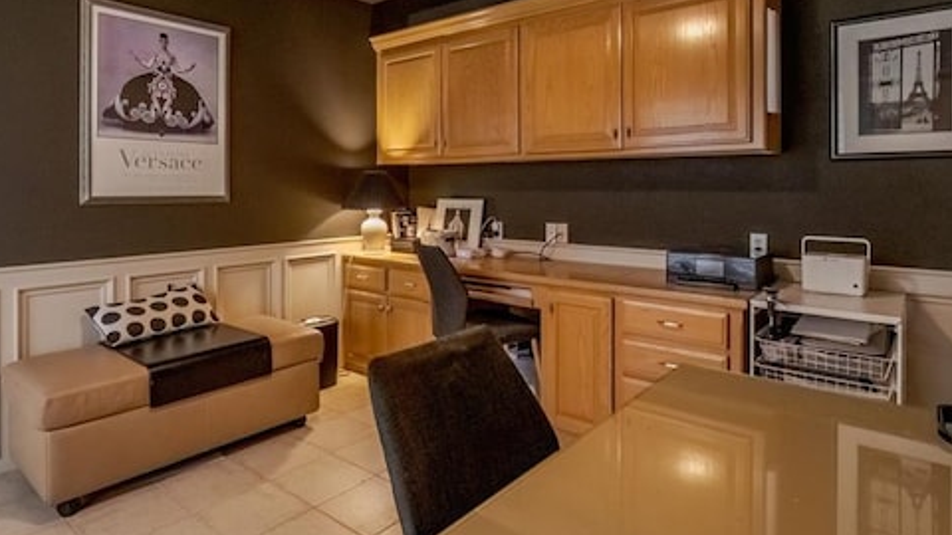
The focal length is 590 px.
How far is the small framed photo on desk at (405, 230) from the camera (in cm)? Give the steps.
Edge pixels: (404, 209), (403, 252)
True size ~ 31.7 cm
Size in pixels = sqrt((404 - 403)**2 + (252 - 209)**2) = 43 px
Distance from the camera = focal length * true size / size in pixels = 590 * 31.7 / 43 = 435.0 cm
